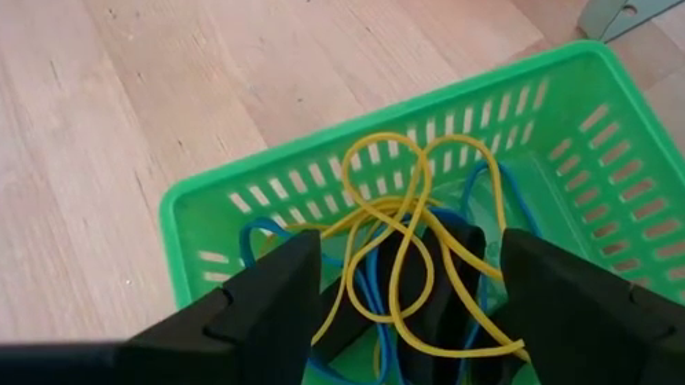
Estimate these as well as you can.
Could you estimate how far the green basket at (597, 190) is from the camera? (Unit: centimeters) Somewhere near 15.9 centimeters.
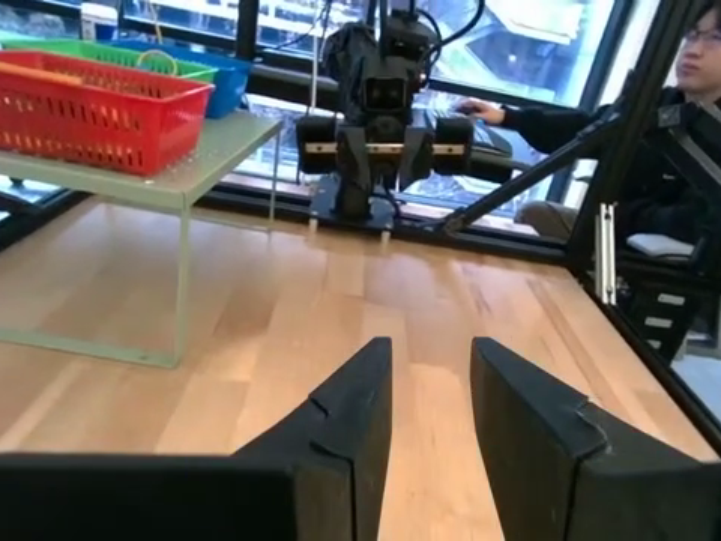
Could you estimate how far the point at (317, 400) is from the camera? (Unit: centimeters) Somewhere near 7.4 centimeters.
